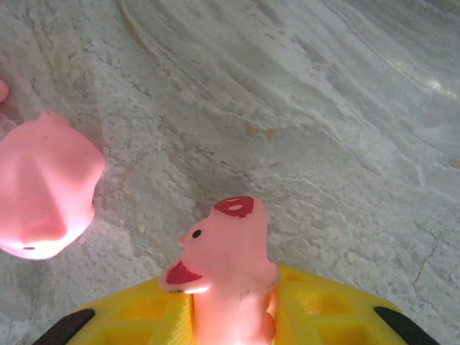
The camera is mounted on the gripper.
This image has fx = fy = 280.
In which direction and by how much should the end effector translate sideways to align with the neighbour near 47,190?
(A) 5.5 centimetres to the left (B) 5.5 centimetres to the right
(A)
